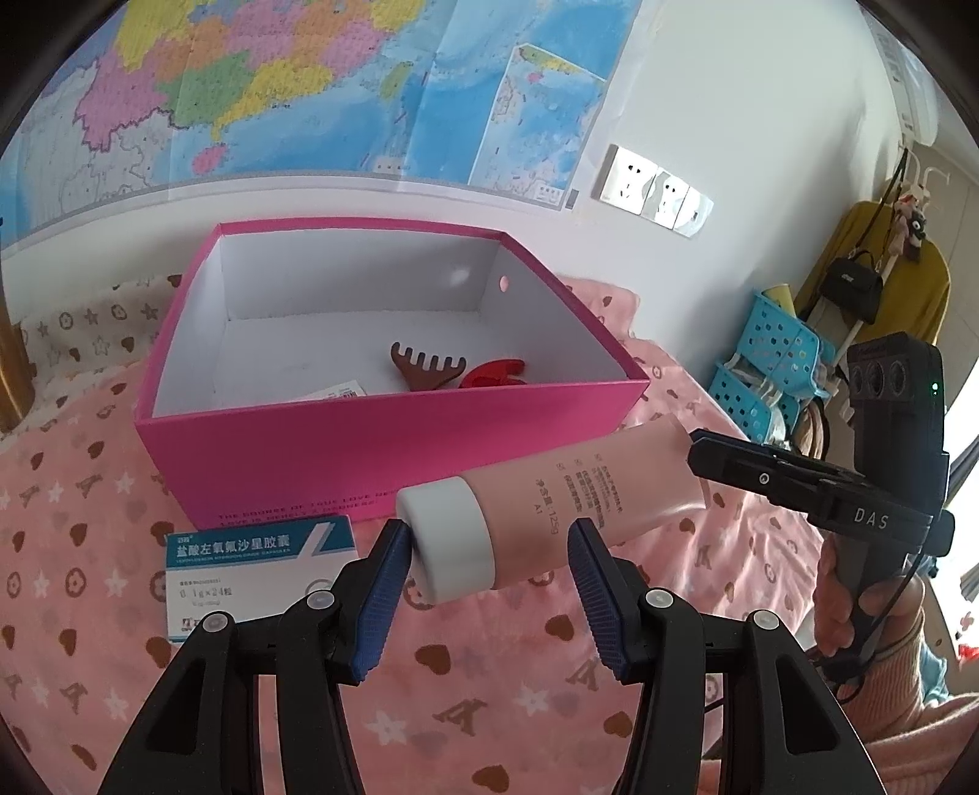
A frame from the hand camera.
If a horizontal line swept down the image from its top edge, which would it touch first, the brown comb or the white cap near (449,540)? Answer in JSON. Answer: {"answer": "the brown comb"}
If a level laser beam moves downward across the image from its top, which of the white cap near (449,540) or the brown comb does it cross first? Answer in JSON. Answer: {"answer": "the brown comb"}
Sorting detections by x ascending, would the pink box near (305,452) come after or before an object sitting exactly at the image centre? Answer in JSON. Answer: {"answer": "before"}
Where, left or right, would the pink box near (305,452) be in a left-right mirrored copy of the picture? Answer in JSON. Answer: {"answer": "right"}
